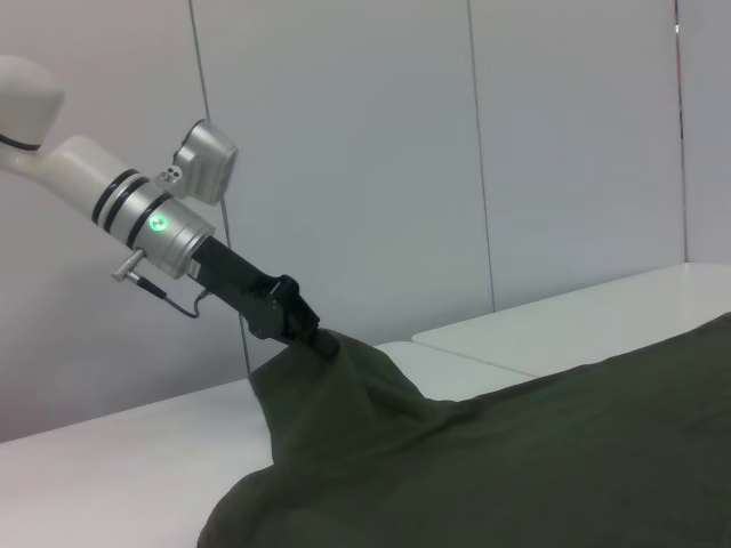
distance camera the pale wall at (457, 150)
About 1.034m.
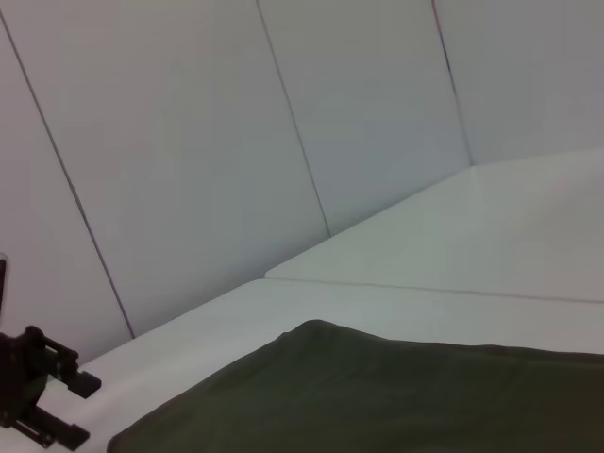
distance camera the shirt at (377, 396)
About 0.445m.
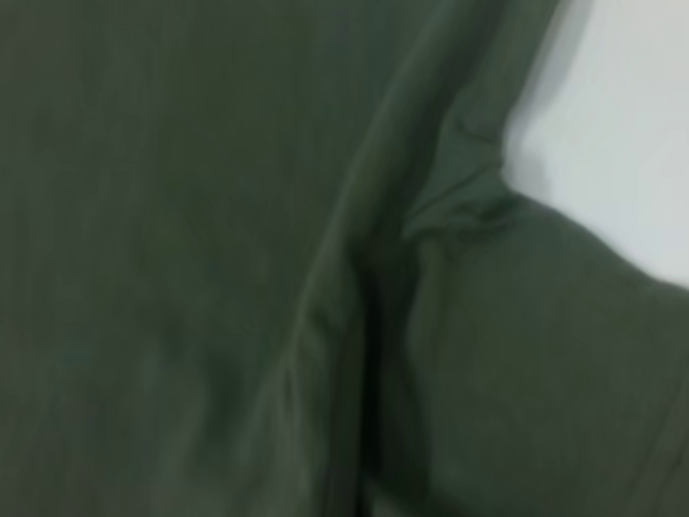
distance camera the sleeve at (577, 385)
About 0.218m.
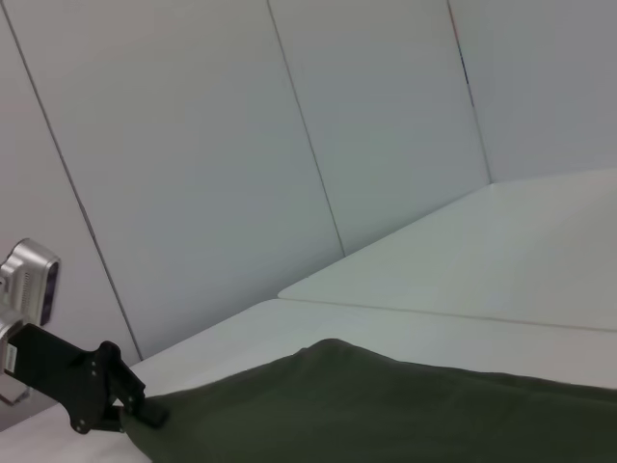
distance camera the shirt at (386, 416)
About 0.459m.
